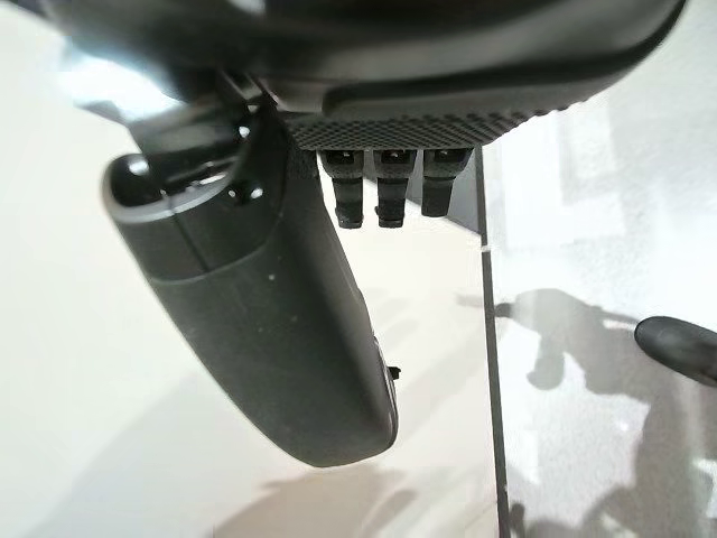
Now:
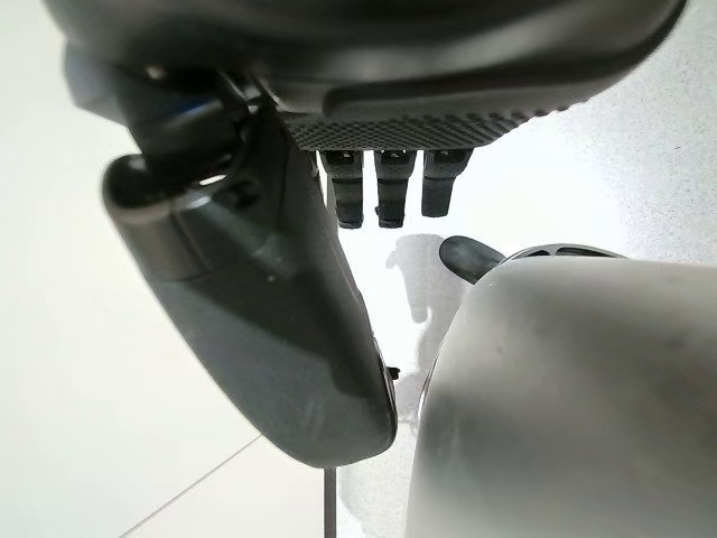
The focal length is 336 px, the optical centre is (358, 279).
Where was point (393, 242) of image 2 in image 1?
[566, 314]
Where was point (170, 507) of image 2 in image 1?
out of view
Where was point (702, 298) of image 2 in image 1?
out of view
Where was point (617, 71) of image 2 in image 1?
on the gripper
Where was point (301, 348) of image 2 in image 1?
on the gripper
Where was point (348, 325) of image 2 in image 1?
on the gripper
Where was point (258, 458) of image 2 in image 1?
out of view
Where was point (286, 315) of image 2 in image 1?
on the gripper
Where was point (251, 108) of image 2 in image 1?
on the gripper
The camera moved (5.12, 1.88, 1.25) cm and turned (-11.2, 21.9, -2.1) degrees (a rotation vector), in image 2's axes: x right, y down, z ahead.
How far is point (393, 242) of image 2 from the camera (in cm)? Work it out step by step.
In image 1: (566, 314)
Lens distortion: small
Without the rotation = (566, 314) rotated by (11.2, -21.9, 2.1) degrees = (416, 251)
Shift in x = 416 - 393 = 23 px
Pixels from centre = 416 - 358 = 58 px
Depth = (focal length * move right - pixels from centre * move ahead) / shift = (336 * 5.12 - 58 * 1.25) / 23 = (1720.32 - 72.5) / 23 = 1647.82 / 23 = 71.6 cm
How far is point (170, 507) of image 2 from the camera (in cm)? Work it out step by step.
In image 1: out of view, so can't triangulate
Depth ≈ 34.2 cm
